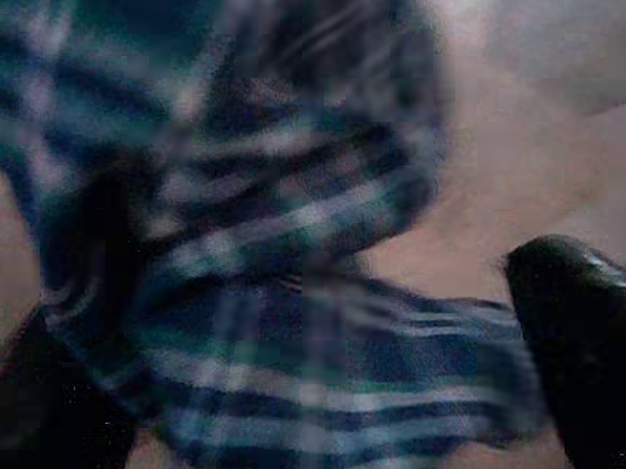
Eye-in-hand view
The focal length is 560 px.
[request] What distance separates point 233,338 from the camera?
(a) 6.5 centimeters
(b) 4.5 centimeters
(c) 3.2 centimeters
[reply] a
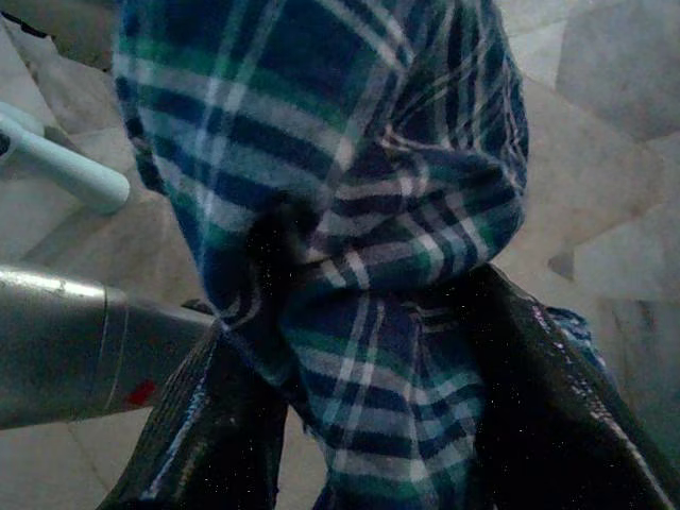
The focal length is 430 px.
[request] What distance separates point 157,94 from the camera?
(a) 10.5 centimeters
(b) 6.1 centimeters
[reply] b
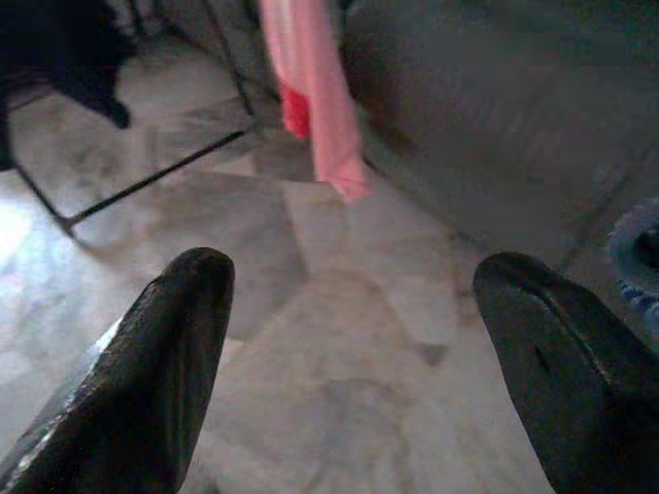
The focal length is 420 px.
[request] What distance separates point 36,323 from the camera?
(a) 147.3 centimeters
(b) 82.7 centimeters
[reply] b
